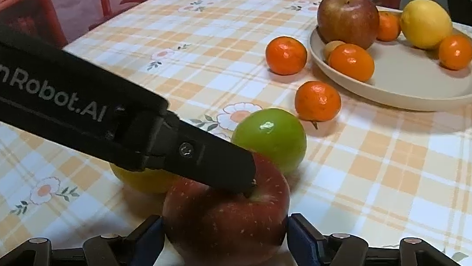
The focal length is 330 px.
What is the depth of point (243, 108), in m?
0.282
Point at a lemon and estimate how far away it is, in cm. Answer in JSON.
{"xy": [427, 23], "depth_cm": 27.5}
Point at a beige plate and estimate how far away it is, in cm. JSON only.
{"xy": [407, 78], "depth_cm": 27.0}
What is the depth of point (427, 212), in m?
0.170
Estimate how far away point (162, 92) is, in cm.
32.5
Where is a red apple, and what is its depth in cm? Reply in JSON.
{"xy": [219, 230], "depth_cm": 12.0}
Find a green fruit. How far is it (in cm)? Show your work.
Position in the image: (273, 132)
Endpoints: (245, 118), (305, 154)
Apparent size = √((305 − 245)² + (154 − 118)²) = 70 px
Actual size ≈ 4.2 cm
Distance from the camera = focal length × actual size ÷ apparent size = 330 × 4.2 ÷ 70 = 19.8 cm
